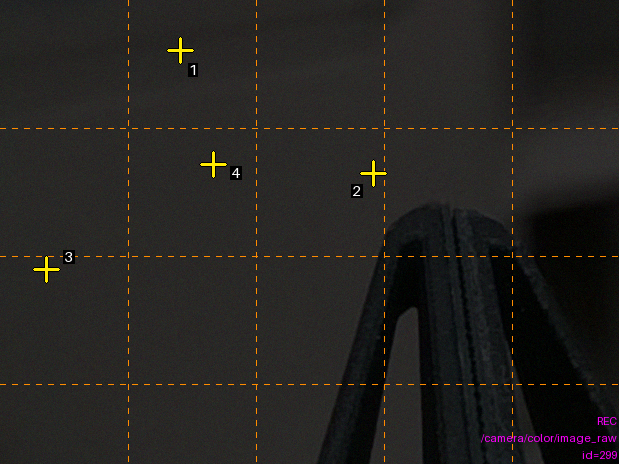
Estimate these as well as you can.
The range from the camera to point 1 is 499 mm.
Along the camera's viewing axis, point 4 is 523 mm out.
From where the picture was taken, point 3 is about 563 mm away.
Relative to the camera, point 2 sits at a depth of 532 mm.
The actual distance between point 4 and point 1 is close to 66 mm.
